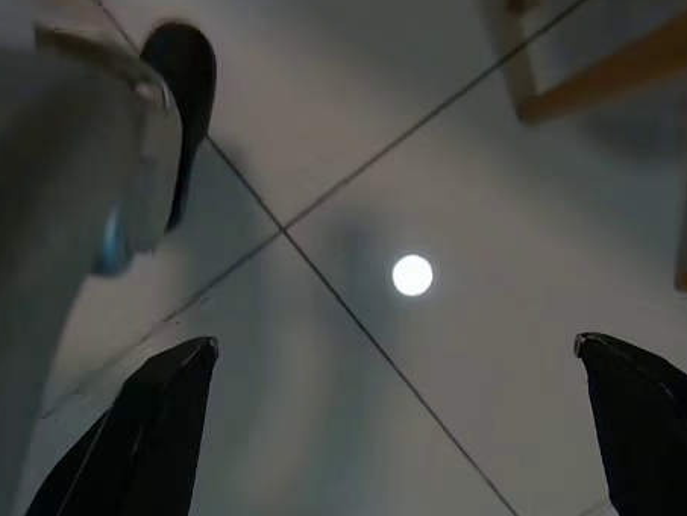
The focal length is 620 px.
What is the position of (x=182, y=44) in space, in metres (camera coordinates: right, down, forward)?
(-0.145, -0.193, 0.559)

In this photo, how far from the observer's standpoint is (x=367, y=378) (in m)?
0.751

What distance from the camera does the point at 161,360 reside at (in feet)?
0.328

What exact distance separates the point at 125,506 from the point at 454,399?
0.688 metres

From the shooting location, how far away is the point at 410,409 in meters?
0.755

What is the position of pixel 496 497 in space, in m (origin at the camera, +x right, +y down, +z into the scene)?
(0.207, 0.323, 0.827)

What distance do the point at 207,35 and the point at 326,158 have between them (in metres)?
0.164

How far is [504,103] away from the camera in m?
0.661

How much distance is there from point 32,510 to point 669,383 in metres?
0.086

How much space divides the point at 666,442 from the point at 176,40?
1.835 feet

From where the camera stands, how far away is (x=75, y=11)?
563 mm

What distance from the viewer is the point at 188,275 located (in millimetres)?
647

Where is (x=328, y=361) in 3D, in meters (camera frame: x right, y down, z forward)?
(-0.018, 0.124, 0.733)

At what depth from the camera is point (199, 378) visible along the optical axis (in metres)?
0.105

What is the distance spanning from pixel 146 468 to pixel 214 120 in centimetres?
56.5

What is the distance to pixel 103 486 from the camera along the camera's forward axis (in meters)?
0.072

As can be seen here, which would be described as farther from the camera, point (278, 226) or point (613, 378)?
point (278, 226)

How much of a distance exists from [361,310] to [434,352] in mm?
99

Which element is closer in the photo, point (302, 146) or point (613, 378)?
point (613, 378)

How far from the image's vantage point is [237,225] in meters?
0.647
